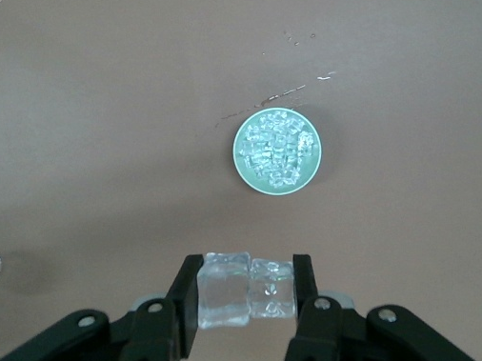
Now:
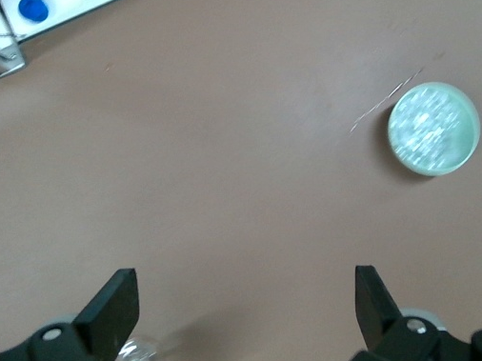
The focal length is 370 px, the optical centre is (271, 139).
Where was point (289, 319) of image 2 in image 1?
[113, 270]
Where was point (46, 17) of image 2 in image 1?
out of view
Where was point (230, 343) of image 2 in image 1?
[60, 273]
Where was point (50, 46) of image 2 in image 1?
out of view
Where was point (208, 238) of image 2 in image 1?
[60, 183]
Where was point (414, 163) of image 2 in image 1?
[253, 176]
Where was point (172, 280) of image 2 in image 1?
[22, 209]
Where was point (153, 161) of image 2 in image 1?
[26, 101]
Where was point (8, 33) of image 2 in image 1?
out of view
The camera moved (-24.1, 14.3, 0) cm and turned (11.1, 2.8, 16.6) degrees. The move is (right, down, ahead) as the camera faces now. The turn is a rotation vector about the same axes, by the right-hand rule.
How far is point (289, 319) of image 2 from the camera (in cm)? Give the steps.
Match in image 1: (113, 270)
Lens distortion: small
With the camera's turn undone = (113, 270) rotated by (-11.1, -2.8, -16.6) degrees = (134, 411)
Disparity in x = 134 - 289 = -155 px
Pixels from centre = 134 - 271 = -137 px
Depth = (focal length * move right - pixels from centre * move ahead) / disparity = (370 * (-24.1) - (-137) * 0) / (-155) = (-8917 - 0) / (-155) = -8917 / (-155) = 57.5 cm
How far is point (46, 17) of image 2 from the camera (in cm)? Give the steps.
Match in image 1: out of view, so can't triangulate
Depth: about 60.2 cm
